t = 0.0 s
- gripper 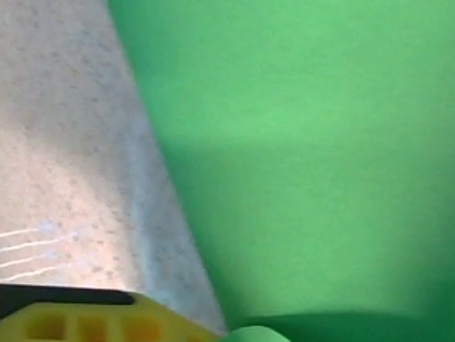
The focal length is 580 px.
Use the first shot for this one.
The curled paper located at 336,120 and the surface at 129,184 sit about 12 centimeters from each other.
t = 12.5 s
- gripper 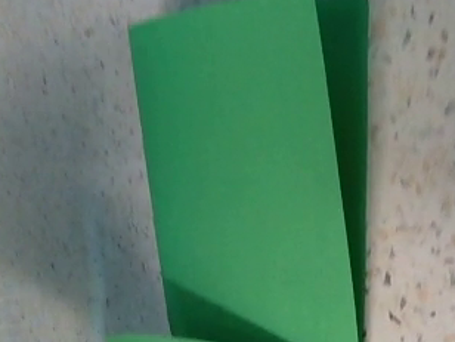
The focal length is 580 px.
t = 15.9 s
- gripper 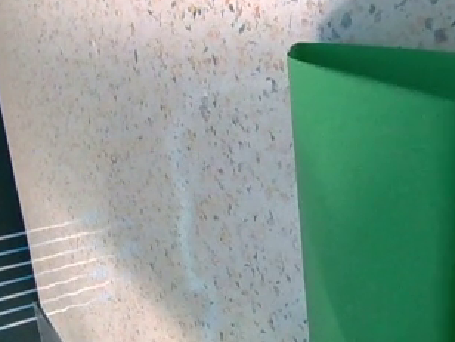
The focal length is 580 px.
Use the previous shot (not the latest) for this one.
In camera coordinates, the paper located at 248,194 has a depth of 18 centimeters.
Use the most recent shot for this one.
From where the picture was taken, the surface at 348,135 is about 11 centimeters away.
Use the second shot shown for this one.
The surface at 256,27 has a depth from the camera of 16 centimeters.
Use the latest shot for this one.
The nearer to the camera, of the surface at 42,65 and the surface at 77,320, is the surface at 42,65.
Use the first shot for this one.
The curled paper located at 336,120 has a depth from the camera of 11 centimeters.
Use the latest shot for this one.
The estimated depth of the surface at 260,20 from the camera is 17 centimeters.
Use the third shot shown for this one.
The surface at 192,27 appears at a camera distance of 21 centimeters.
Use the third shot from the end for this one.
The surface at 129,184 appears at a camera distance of 21 centimeters.
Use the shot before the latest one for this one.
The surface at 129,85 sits 25 centimeters from the camera.
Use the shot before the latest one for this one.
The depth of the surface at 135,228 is 26 centimeters.
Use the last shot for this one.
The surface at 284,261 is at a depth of 18 centimeters.
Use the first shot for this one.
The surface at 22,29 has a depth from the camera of 30 centimeters.
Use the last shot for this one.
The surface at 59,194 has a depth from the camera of 46 centimeters.
